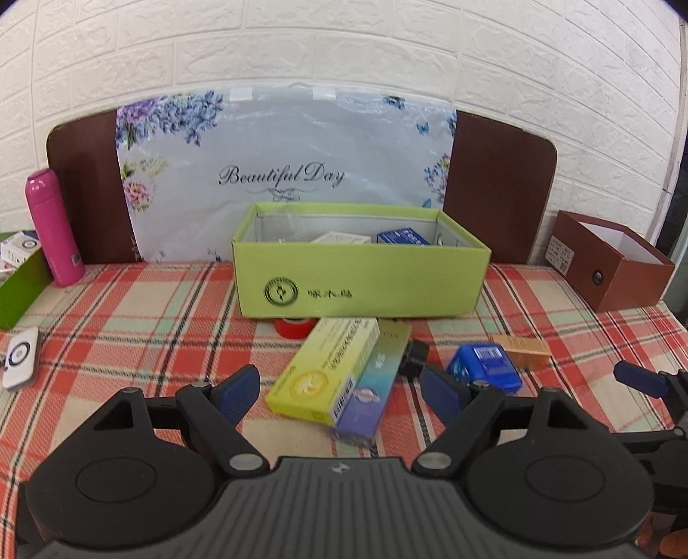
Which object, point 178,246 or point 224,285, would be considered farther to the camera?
point 178,246

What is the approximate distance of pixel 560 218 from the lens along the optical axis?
48.6cm

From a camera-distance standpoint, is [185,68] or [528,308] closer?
[185,68]

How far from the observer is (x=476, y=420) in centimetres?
7.6

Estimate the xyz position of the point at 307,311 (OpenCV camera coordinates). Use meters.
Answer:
(-0.034, 0.023, 0.342)

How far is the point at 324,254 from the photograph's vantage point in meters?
0.308

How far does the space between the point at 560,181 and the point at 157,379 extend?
0.694 m

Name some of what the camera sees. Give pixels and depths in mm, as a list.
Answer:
- yellow box (324, 370): 274 mm
- green box (360, 275): 324 mm

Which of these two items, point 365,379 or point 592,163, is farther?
point 592,163

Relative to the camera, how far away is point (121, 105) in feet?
1.071

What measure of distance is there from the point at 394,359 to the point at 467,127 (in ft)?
1.116

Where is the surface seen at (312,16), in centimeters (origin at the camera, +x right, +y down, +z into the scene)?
(-3.5, -35.6, 30.1)

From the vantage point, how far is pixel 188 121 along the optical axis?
34.4 centimetres

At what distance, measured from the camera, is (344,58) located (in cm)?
34.2

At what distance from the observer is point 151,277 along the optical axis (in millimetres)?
415

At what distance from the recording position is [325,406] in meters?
0.236

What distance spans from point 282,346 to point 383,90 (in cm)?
35.7

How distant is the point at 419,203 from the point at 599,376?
14.35 inches
